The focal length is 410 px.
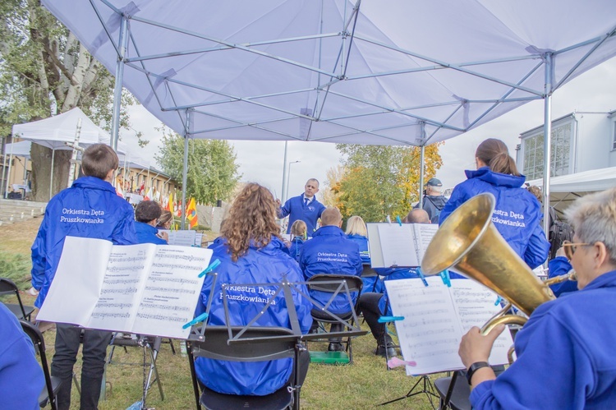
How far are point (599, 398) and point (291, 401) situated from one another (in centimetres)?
156

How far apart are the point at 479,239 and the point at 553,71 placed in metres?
4.20

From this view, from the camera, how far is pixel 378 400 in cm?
346

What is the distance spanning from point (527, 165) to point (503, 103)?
70.8ft

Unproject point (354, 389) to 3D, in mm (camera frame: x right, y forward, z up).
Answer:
(413, 3680, -1639)

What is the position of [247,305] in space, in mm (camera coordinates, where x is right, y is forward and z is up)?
(-329, 2254, -547)

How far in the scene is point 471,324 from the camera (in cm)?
189

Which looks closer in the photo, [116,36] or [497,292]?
[497,292]

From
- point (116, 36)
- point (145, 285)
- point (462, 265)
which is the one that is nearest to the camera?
point (462, 265)

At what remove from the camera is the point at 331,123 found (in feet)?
23.7

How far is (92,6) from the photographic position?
3758mm

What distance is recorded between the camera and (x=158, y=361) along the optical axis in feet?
13.8

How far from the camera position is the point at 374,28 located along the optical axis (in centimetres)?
486

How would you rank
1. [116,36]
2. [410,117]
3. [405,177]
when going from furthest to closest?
[405,177] → [410,117] → [116,36]

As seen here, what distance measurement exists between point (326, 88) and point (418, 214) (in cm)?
233

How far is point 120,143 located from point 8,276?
22.2ft

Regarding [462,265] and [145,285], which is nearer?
[462,265]

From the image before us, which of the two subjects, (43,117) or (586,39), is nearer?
(586,39)

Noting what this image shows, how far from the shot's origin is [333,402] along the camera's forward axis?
134 inches

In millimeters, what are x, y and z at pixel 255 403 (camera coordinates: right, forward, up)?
(-280, 2186, -1052)

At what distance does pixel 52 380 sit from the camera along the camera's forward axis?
7.64 feet

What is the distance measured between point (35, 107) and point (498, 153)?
564 inches

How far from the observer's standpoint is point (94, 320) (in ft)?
6.76
